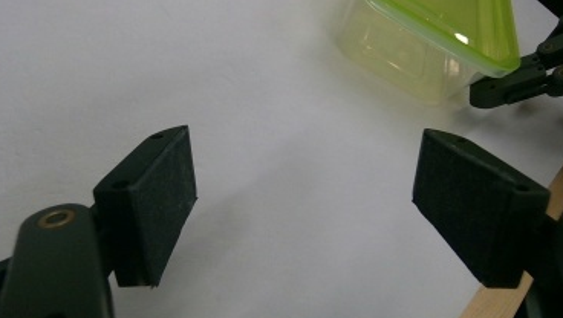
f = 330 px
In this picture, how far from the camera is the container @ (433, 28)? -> Somewhere near 17.5cm.
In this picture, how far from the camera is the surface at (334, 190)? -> Somewhere near 16.4cm.
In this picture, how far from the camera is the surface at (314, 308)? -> Somewhere near 13.1cm.
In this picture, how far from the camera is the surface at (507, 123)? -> Somewhere near 25.7cm.
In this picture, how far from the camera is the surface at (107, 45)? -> Somewhere near 16.0cm.
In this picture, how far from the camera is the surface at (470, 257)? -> Somewhere near 8.5cm.
